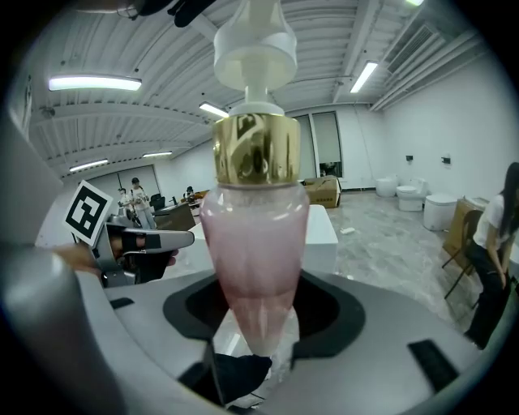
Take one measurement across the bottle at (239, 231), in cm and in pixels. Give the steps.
True size ≈ 5.8 cm
Edge pixels: (203, 228), (304, 239)
Size in the image = √((304 - 203)² + (239 - 228)²) = 102 px
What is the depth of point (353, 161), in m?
3.222
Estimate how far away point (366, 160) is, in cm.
301.0
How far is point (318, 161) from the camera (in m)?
3.665
